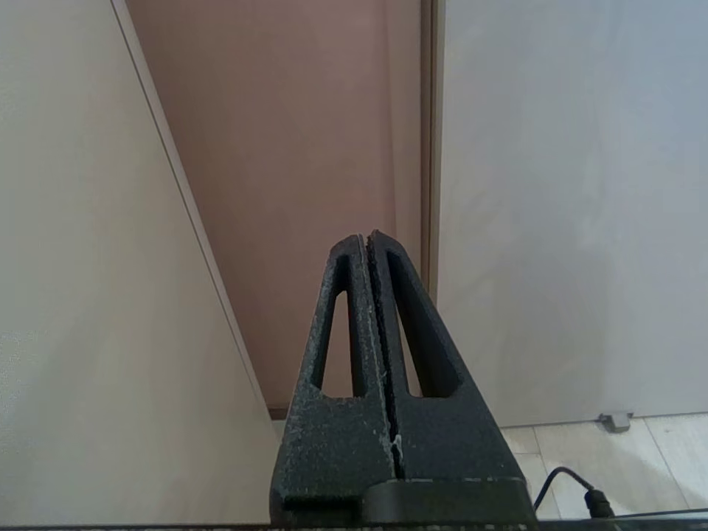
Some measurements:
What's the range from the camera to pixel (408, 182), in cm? 65.2 cm, roughly.
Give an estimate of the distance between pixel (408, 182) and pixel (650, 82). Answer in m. Approximately 0.285 m.
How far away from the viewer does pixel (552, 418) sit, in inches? Somewhere near 35.8 in.
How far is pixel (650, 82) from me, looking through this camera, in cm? 54.0 cm, roughly.
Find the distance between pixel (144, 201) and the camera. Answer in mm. It's roughly 442 mm from the lens.
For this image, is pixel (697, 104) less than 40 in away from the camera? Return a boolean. True
